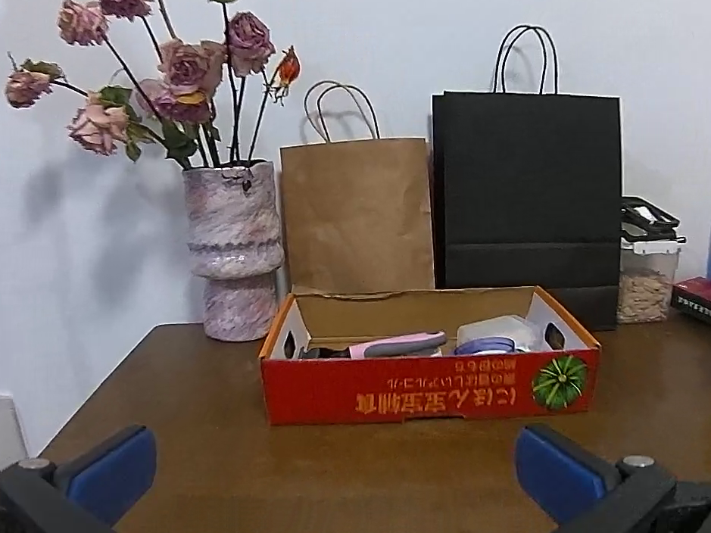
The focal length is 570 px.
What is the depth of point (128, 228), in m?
0.867
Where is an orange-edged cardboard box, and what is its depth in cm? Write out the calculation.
Pixel: (527, 384)
Endpoints: (260, 361), (599, 349)
Size in the image = √((599 - 260)² + (361 - 349)²) = 339 px
Real size ≈ 33.0 cm
Depth = focal length · real size / size in the image = 570 · 33.0 / 339 = 55.5 cm
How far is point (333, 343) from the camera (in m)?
0.758
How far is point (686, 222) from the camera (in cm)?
83.2
